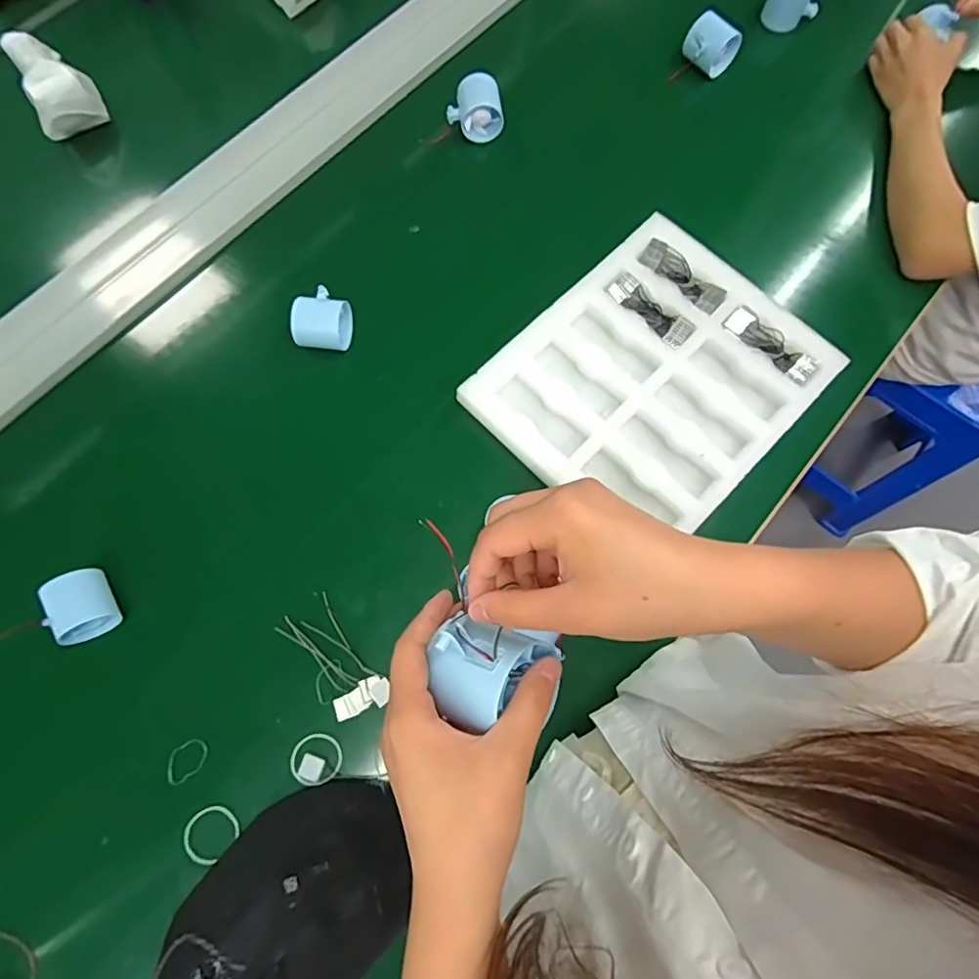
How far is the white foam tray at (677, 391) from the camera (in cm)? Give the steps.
Opposite edges: (737, 270), (541, 482)
Real span ≈ 31.4 cm
Span in the image = √((737 - 541)² + (482 - 270)²) = 289 px
Focal length ≈ 570 px
Depth = focal length × real span / span in the image = 570 × 31.4 / 289 = 61.9 cm
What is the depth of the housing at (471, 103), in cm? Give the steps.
Opposite edges: (476, 71), (476, 144)
Real span ≈ 9.4 cm
Span in the image = 144 - 71 = 73 px
Depth = focal length × real span / span in the image = 570 × 9.4 / 73 = 73.4 cm
